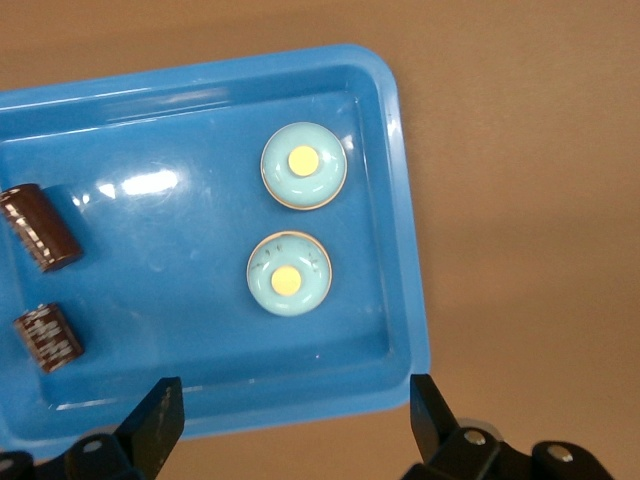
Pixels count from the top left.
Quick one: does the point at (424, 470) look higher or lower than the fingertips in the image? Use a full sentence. In the image, the point at (424, 470) appears lower than the fingertips.
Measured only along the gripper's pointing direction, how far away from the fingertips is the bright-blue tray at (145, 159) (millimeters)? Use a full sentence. The gripper's remaining advance to be level with the bright-blue tray at (145, 159) is 147 millimeters.
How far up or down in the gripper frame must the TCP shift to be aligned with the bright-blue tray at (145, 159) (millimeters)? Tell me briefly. Go 107 millimeters up.
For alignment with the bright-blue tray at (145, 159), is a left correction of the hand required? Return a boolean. true
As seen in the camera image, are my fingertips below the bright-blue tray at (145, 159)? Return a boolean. True.
